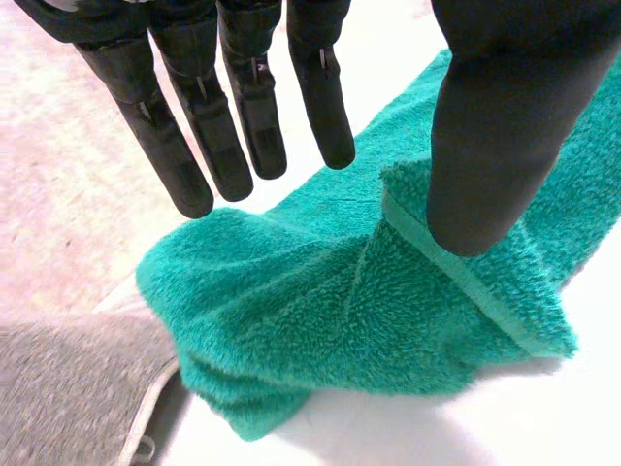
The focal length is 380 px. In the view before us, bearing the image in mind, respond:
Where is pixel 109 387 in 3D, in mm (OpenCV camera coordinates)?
(-122, 91, 227)

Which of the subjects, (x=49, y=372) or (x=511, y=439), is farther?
(x=49, y=372)

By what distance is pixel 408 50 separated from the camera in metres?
0.699

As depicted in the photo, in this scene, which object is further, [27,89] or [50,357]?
[27,89]

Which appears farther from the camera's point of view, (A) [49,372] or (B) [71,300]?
(B) [71,300]

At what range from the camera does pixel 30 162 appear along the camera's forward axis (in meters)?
0.540

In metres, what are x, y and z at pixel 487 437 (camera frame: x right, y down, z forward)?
(0.069, 0.079, 0.148)

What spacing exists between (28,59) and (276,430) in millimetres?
605

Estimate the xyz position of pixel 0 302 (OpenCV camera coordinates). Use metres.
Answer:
(-0.445, 0.095, 0.540)

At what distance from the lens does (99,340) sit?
25.1cm

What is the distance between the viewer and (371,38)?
0.836 m

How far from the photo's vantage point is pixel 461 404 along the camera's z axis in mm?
162

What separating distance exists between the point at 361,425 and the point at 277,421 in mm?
48

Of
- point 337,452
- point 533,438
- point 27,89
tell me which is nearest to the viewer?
point 533,438

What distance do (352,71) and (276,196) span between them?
465mm

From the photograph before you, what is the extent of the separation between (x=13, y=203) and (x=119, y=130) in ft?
0.594

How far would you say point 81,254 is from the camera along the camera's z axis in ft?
1.923

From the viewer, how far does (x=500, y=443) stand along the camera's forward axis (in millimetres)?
144

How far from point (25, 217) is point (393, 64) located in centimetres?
64.1

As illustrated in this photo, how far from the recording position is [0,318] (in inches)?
9.82

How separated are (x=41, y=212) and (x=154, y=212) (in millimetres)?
158

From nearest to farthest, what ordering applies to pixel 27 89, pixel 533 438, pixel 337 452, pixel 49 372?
pixel 533 438
pixel 337 452
pixel 49 372
pixel 27 89

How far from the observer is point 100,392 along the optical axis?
225 millimetres
